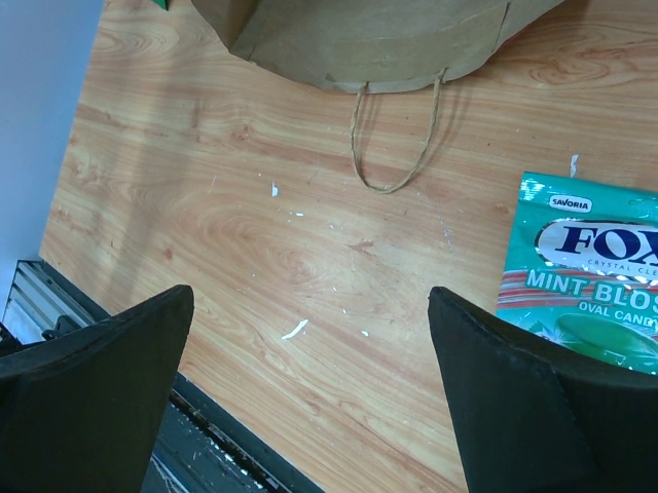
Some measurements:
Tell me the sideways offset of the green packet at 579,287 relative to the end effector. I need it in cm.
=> Right by 15.2cm.
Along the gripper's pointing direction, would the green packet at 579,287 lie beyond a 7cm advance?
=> No.
